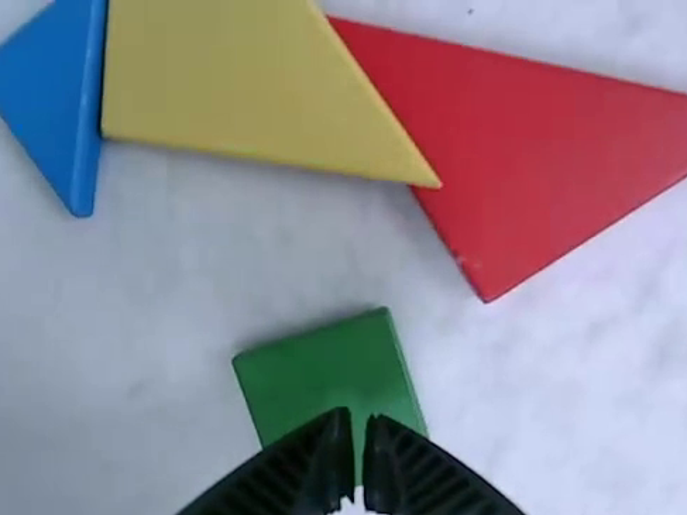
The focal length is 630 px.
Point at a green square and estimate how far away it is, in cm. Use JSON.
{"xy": [327, 376], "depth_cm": 13.6}
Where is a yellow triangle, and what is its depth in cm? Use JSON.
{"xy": [236, 83], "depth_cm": 12.2}
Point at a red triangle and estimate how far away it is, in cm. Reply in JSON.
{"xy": [553, 150], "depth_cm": 12.7}
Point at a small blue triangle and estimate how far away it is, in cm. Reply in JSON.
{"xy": [54, 98], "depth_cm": 12.4}
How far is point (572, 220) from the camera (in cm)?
12.9
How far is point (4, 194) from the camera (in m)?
0.133
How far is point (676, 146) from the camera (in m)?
0.127
